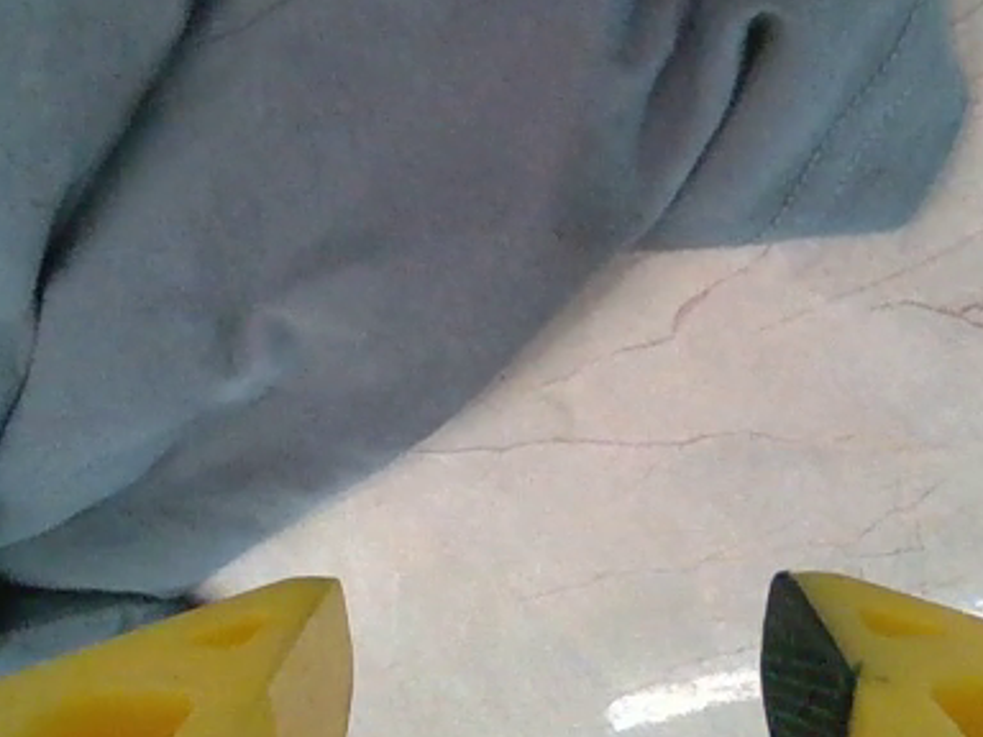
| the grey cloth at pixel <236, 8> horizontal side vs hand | Left |
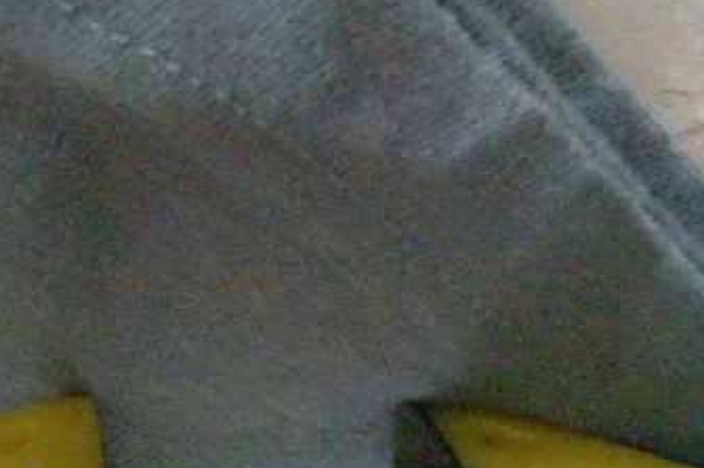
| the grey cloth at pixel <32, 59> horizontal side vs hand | Left |
